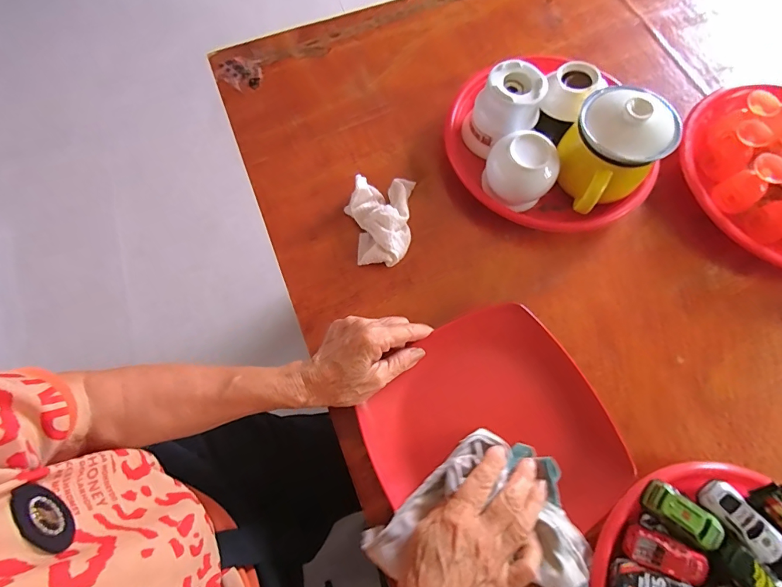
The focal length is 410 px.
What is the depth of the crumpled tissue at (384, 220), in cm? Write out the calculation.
Edge pixels: (359, 173), (359, 265)
True size ~ 10.0 cm
Size in the image = 265 - 173 = 92 px
Distance from the camera = focal length * true size / size in the image = 410 * 10.0 / 92 = 44.6 cm
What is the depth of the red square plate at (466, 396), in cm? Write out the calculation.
Edge pixels: (358, 425), (615, 427)
True size ~ 23.6 cm
Size in the image = sqrt((615 - 358)**2 + (427 - 425)**2) = 257 px
Distance from the camera = focal length * true size / size in the image = 410 * 23.6 / 257 = 37.6 cm
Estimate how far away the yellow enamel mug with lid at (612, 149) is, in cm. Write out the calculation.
Edge pixels: (674, 108), (573, 209)
True size ~ 15.2 cm
Size in the image = sqrt((674 - 573)**2 + (209 - 108)**2) = 143 px
Distance from the camera = focal length * true size / size in the image = 410 * 15.2 / 143 = 43.6 cm
